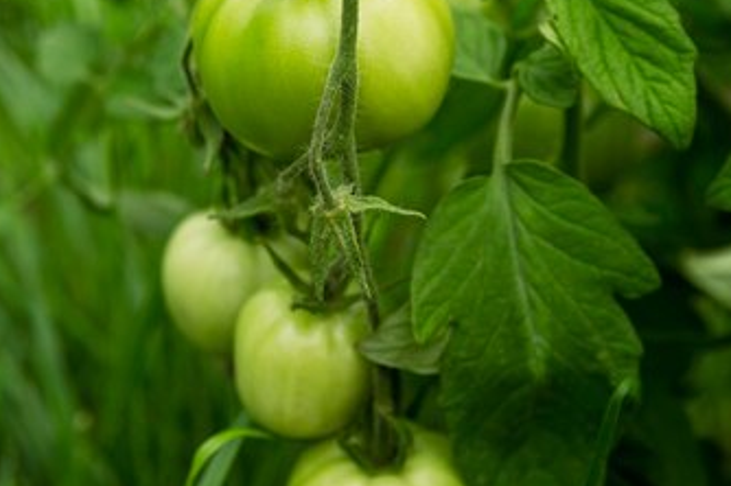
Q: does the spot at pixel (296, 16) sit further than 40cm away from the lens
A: Yes.
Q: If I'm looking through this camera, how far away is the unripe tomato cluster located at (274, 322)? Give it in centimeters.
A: 67.1cm.
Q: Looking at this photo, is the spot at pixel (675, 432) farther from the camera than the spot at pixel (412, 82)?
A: Yes.
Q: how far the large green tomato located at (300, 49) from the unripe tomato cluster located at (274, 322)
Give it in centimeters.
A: 9.6cm.
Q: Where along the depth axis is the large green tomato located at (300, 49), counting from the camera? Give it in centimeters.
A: 60.9cm.
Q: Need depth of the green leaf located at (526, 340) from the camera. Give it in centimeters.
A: 65.8cm.
